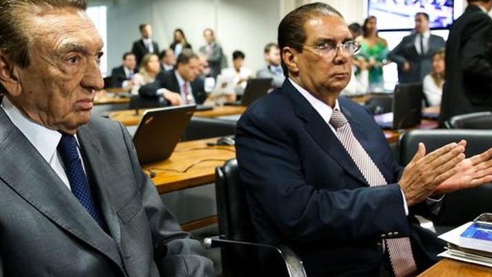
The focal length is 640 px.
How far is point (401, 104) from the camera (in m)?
3.953
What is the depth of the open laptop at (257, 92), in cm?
537.1
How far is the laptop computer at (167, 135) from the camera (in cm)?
268.0
